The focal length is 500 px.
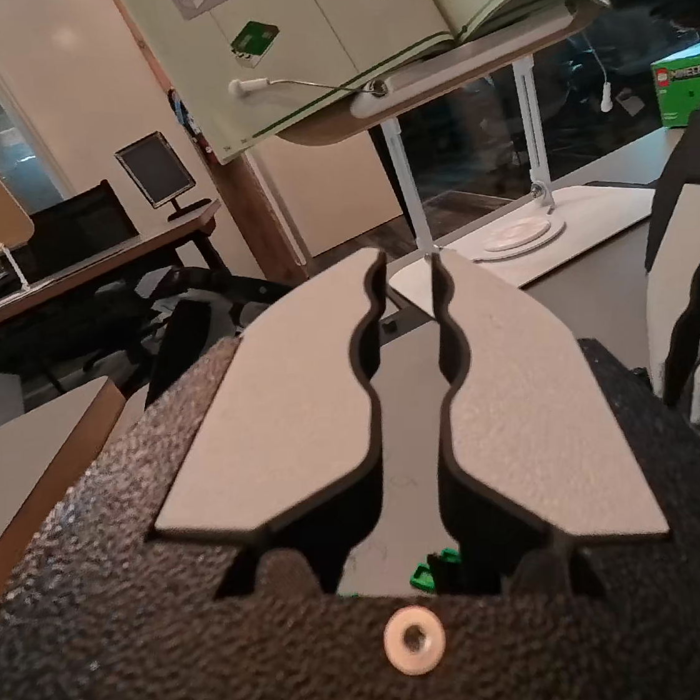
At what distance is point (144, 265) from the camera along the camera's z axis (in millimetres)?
1613

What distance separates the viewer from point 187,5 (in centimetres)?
30.7

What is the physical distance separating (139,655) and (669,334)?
20.5cm

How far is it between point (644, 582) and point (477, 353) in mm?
43

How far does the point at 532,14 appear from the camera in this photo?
1.124 ft

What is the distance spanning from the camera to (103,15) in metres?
3.13

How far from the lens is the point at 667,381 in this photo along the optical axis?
0.635 feet

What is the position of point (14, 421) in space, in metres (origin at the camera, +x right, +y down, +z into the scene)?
(-0.312, 0.061, 0.537)

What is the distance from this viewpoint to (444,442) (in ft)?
0.25

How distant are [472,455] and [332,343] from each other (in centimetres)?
3.4

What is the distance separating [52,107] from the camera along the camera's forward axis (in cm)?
329.1

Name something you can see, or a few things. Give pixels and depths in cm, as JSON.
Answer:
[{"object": "small dark monitor", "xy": [157, 168], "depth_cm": 268.0}]

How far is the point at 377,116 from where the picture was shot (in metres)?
0.34

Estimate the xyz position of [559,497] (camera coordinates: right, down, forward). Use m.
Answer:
(0.029, 0.019, 0.067)
